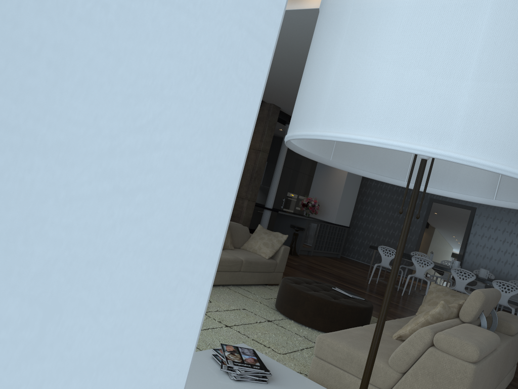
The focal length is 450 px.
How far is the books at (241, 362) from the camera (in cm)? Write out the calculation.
Edges: (213, 349), (270, 374)
Actual span ≈ 36.8 cm
Apparent span = √((270 − 213)² + (374 − 349)²) = 62 px
Distance = focal length × actual span ÷ apparent span = 450 × 36.8 ÷ 62 = 267.1 cm
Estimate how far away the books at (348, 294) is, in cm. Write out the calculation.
Edges: (332, 287), (363, 300)
Actual span ≈ 37.9 cm
Apparent span = √((363 − 332)² + (300 − 287)²) = 34 px
Distance = focal length × actual span ÷ apparent span = 450 × 37.9 ÷ 34 = 501.6 cm
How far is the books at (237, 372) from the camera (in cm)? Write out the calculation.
Edges: (220, 365), (259, 379)
Actual span ≈ 24.3 cm
Apparent span = √((259 − 220)² + (379 − 365)²) = 41 px
Distance = focal length × actual span ÷ apparent span = 450 × 24.3 ÷ 41 = 266.7 cm
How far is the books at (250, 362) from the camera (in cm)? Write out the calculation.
Edges: (235, 365), (270, 371)
Actual span ≈ 20.9 cm
Apparent span = √((270 − 235)² + (371 − 365)²) = 36 px
Distance = focal length × actual span ÷ apparent span = 450 × 20.9 ÷ 36 = 261.2 cm
